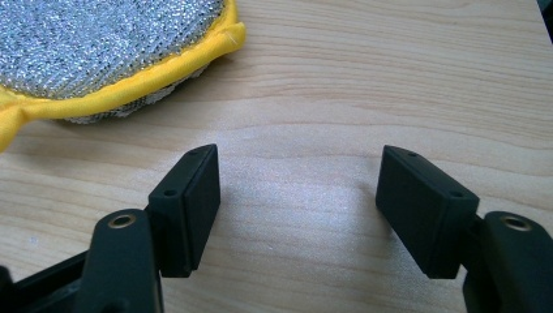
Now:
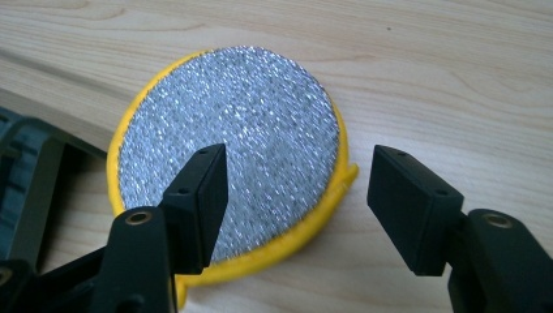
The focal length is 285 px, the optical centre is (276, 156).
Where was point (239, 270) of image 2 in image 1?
[93, 102]
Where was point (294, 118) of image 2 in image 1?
out of view
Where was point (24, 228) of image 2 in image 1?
out of view
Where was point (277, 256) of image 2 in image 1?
[141, 87]
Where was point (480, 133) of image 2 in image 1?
[363, 23]
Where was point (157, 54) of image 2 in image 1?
out of view
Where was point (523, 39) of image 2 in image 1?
out of view
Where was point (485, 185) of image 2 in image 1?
[370, 58]
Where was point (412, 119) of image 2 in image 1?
[302, 14]
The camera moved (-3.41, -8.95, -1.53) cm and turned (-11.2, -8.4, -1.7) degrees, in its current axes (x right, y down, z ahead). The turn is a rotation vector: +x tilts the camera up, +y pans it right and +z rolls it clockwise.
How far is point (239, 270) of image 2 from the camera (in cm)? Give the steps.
Match in image 1: (93, 102)
Lens distortion: small
Without the rotation = (93, 102) rotated by (11.2, 8.4, 1.7) degrees = (141, 43)
Parallax in y = 43 - 270 = -227 px
Pixels from centre = 43 - 156 = -113 px
Depth = (focal length · move down - pixels from centre · move ahead) / parallax = (285 · (-8.95) - (-113) · (-1.53)) / (-227) = (-2550.75 - 172.89) / (-227) = -2723.64 / (-227) = 12.0 cm
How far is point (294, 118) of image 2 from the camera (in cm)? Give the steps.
Match in image 1: out of view, so can't triangulate
Estimated depth ≈ 13.5 cm
